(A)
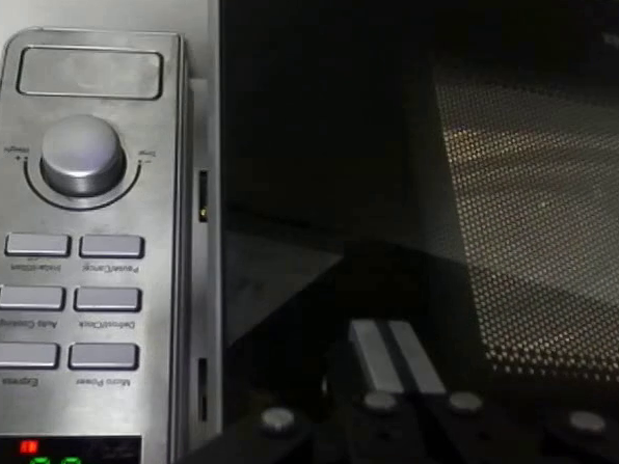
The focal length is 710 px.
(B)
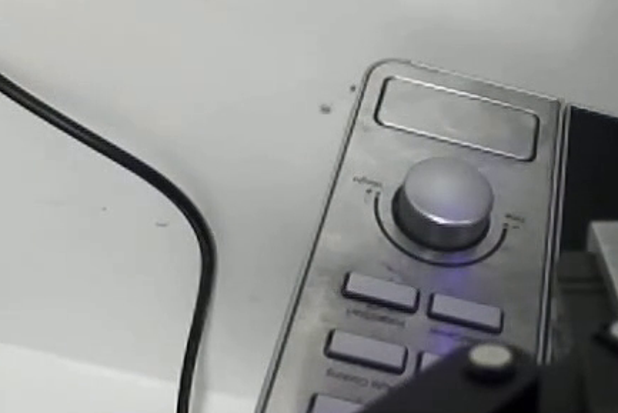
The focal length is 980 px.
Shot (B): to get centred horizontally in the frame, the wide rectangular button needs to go left.
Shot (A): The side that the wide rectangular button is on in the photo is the left.
